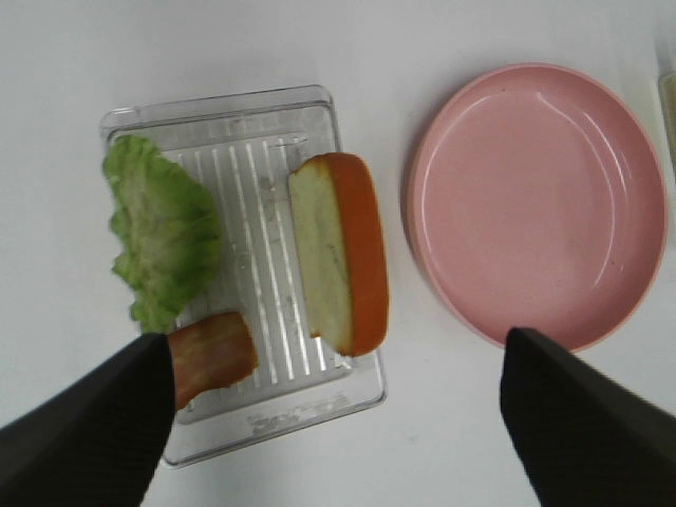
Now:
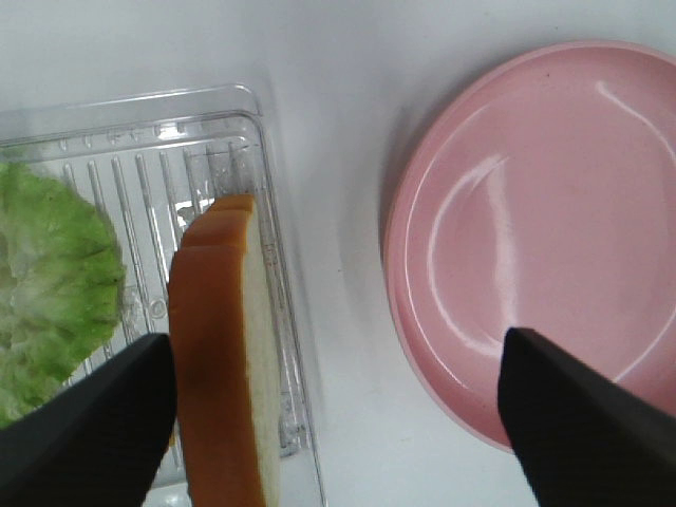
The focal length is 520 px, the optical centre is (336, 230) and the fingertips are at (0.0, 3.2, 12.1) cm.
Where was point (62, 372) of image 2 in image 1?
[174, 310]
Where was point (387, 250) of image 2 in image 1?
[408, 218]
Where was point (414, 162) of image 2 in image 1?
[422, 151]
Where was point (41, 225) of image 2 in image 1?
[166, 195]
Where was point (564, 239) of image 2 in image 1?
[525, 203]
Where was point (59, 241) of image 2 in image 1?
[177, 207]
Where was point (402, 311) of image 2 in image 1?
[427, 256]
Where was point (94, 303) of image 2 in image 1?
[199, 254]
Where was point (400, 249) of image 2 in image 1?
[419, 212]
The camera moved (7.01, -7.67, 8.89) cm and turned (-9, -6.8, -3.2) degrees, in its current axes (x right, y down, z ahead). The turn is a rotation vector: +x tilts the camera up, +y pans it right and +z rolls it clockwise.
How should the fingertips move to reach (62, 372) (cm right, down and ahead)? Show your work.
Same point in image 1: (174, 310)
Lens distortion: small
Corrected for the turn = (174, 310) rotated by (9, 6.8, 3.2) degrees = (239, 219)
Shift in x = 239 - 62 = 177 px
Pixels from centre = 239 - 336 = -97 px
Depth = (focal length * move right - pixels from centre * move ahead) / shift = (520 * 7.01 - (-97) * 8.89) / 177 = (3645.2 - (-862.33)) / 177 = 4507.53 / 177 = 25.5 cm
Right of the camera ~ -13.2 cm
Down from the camera ~ 6.9 cm
From the fingertips = (right, down, depth) - fingertips = (-13.2, 6.9, 25.5) - (0.0, 3.2, 12.1) = (-13.2, 3.7, 13.4) cm
If I closed now, would that point be between the fingertips? no
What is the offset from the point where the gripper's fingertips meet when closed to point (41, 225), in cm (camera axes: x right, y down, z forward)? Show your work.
Same point in image 1: (166, 195)
Lens distortion: small
Corrected for the turn = (166, 195) rotated by (9, 6.8, 3.2) degrees = (233, 106)
Shift in x = 233 - 41 = 192 px
Pixels from centre = 233 - 336 = -103 px
Depth = (focal length * move right - pixels from centre * move ahead) / shift = (520 * 7.01 - (-103) * 8.89) / 192 = (3645.2 - (-915.67)) / 192 = 4560.87 / 192 = 23.8 cm
Right of the camera ~ -13.3 cm
Down from the camera ~ -0.2 cm
From the fingertips = (right, down, depth) - fingertips = (-13.3, -0.2, 23.8) - (0.0, 3.2, 12.1) = (-13.3, -3.4, 11.7) cm
If I closed now, would that point be between the fingertips? no
